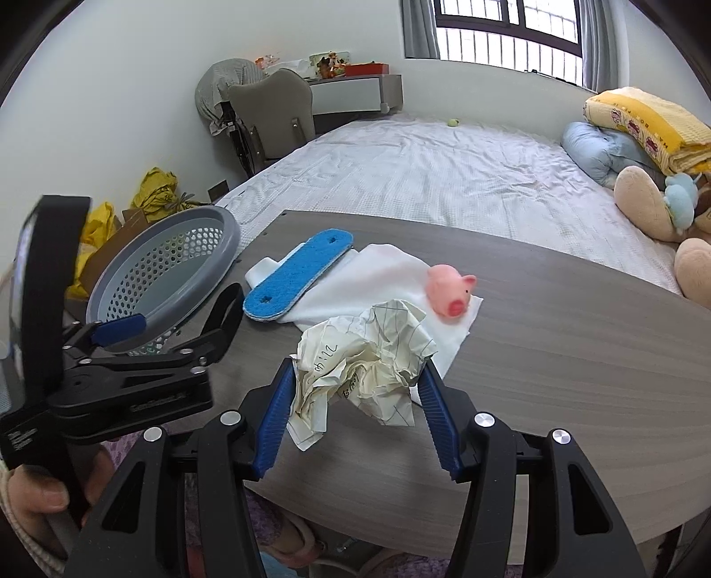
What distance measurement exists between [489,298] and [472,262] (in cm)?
4.9

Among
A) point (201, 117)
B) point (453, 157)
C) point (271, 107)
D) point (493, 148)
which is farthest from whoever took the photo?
point (201, 117)

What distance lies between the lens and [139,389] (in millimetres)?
88

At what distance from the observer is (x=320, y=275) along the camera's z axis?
253 millimetres

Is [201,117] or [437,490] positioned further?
[201,117]

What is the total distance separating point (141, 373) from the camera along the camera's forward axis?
0.099m

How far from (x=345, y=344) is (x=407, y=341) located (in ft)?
0.086

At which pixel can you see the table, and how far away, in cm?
[555, 355], 17.6 cm

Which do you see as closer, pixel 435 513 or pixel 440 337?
pixel 435 513

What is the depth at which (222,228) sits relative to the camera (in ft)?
1.190

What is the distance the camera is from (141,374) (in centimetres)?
9.8

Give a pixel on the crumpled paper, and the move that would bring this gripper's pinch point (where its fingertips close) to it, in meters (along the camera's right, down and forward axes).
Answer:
(365,355), offset (0.002, -0.014, -0.013)

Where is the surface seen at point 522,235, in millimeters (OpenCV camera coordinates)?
(314, -128, 438)

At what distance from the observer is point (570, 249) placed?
15.87 inches

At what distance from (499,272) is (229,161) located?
1.820 m

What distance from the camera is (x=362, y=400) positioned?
0.363ft

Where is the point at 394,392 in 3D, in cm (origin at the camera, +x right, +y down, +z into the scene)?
(1.6, 3.8, 11.2)

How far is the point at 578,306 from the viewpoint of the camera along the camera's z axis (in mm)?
203
